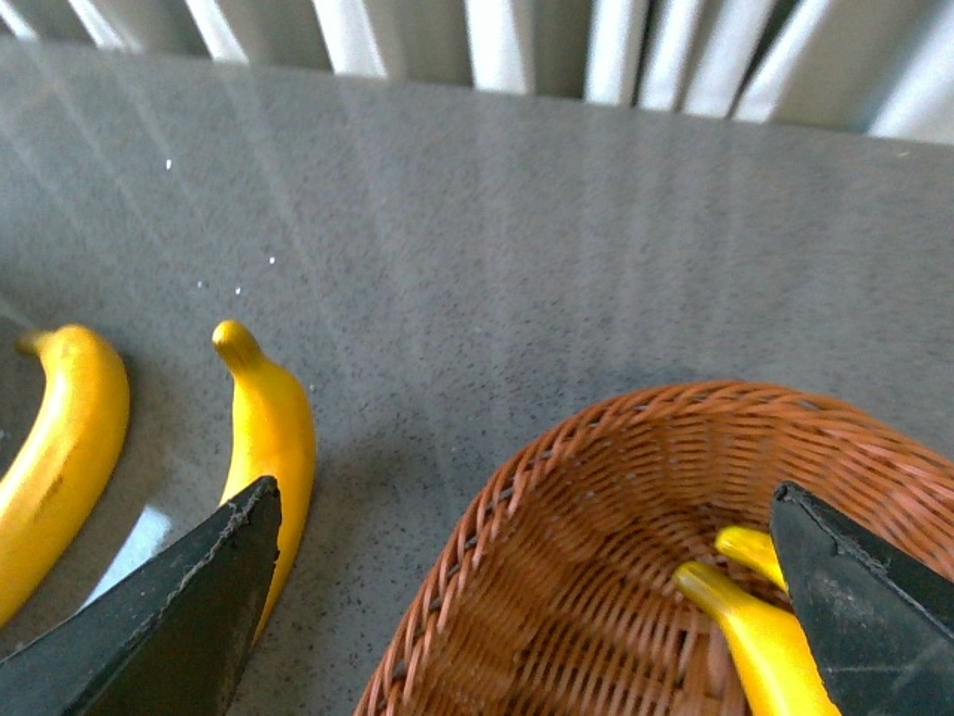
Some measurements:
> Looking at the wrist feed, should the fingers be moved up or down to point at the banana basket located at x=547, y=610?
a: up b: down
b
> gripper has to go right for the banana basket?
a: Yes b: No
a
> Would the gripper still be short of the banana basket after advancing 170 mm in the direction it points?
a: Yes b: No
b
